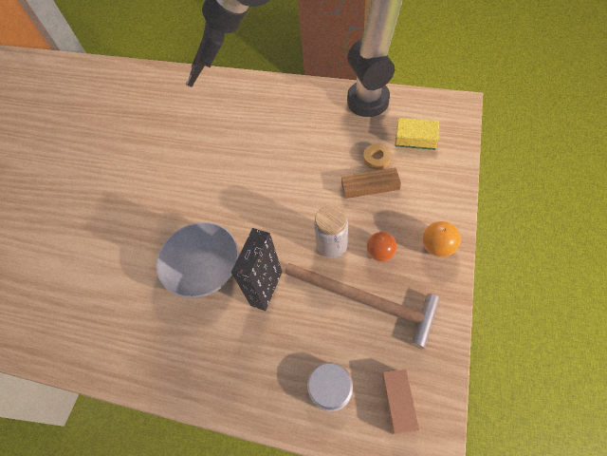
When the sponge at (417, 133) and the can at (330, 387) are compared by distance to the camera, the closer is the can.
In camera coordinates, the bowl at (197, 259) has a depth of 96.8cm.
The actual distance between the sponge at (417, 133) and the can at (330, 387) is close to 64.7cm.
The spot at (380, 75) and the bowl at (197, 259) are 63.3cm apart.
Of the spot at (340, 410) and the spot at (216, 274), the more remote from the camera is the spot at (216, 274).
